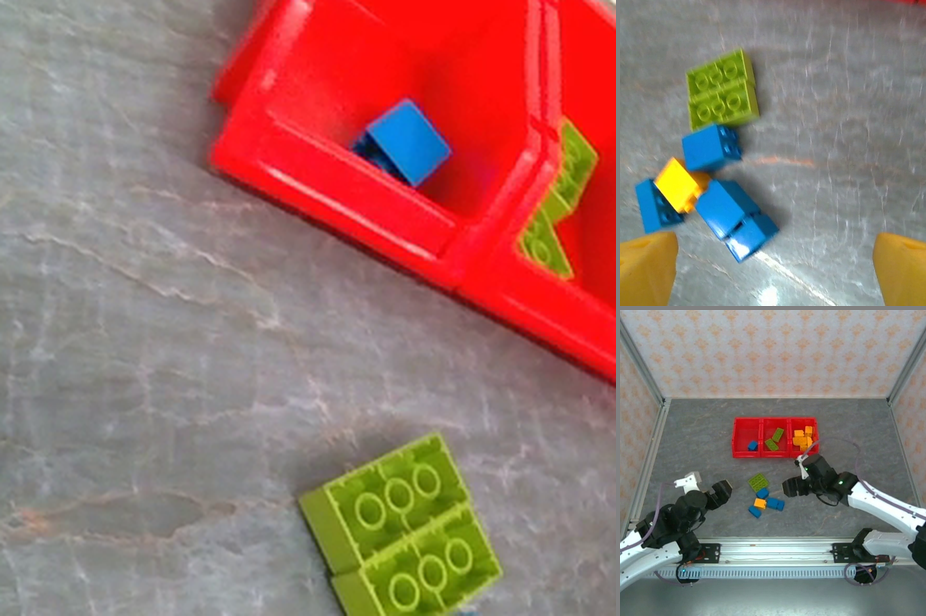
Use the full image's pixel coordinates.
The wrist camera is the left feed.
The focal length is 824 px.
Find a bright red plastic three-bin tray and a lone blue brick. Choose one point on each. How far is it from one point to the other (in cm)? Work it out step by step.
Bright red plastic three-bin tray: at (341, 201), depth ≈ 32.8 cm
Lone blue brick: at (403, 137), depth ≈ 36.2 cm
Difference in the image plane ≈ 4.6 cm
Depth difference = 36.2 − 32.8 = 3.4 cm
Distance = √(difference in the image plane² + depth difference²) = √(4.6² + 3.4²) = 5.7 cm
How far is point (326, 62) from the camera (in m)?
0.397
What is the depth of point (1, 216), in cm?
27.6
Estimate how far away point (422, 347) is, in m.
0.377
